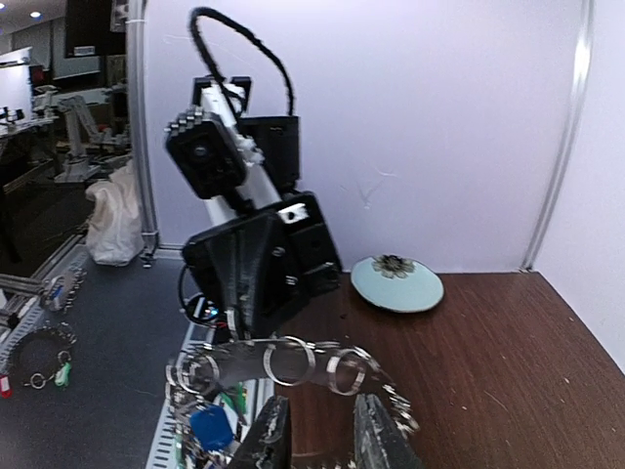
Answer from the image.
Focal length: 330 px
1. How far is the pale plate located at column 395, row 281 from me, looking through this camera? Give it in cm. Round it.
70 cm
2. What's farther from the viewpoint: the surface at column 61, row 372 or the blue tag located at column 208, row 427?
the surface at column 61, row 372
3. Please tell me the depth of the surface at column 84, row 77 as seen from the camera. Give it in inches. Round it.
151 in
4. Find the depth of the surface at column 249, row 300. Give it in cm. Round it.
16 cm
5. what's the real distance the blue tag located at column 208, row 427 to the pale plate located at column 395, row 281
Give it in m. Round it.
0.60 m
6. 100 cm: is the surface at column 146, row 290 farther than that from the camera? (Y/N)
N
